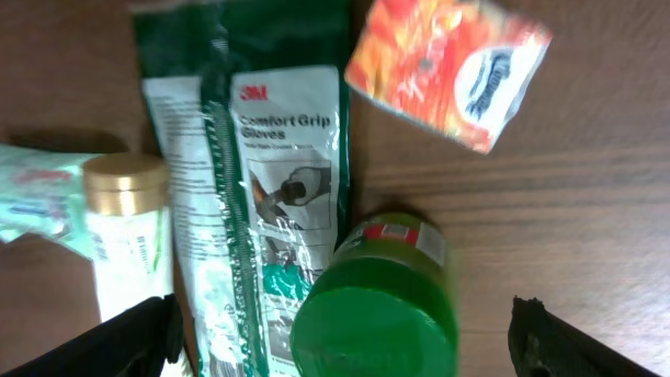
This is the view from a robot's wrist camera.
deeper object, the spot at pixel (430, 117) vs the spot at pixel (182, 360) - the spot at pixel (182, 360)
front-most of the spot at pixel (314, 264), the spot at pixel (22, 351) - the spot at pixel (314, 264)
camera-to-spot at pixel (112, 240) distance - 21.8 centimetres
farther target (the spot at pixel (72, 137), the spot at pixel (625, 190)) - the spot at pixel (72, 137)
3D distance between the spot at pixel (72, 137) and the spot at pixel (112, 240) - 10.8 centimetres
